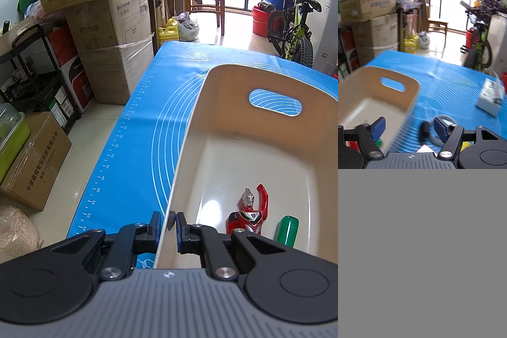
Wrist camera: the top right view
[request] Let me know the depth of the white tissue box @ [491, 99]. Tell me briefly.
[reply] About 354 mm from the camera.
[request] Which has the larger distance to the camera, the spot at [424, 16] or the spot at [359, 85]? Tell me briefly.
[reply] The spot at [424, 16] lies farther out.
[request] So how far away from us is the spot at [472, 137] in this picture? Tell me briefly.
[reply] The camera is 83 mm from the spot at [472, 137].
[request] Estimate the real-world distance between the spot at [424, 16] and the white tissue box @ [491, 99]. Tell me briefly.
[reply] I'd say 1827 mm.
[request] Which is nearer to the camera, would you say: the spot at [502, 88] or the spot at [344, 106]? Tell me briefly.
[reply] The spot at [344, 106], it seems.
[request] Report the depth value at the spot at [460, 82]. Tell me briefly.
[reply] Maybe 495 mm.
[request] what depth is the spot at [365, 135] at
Tell me briefly.
[reply] Close to 71 mm.
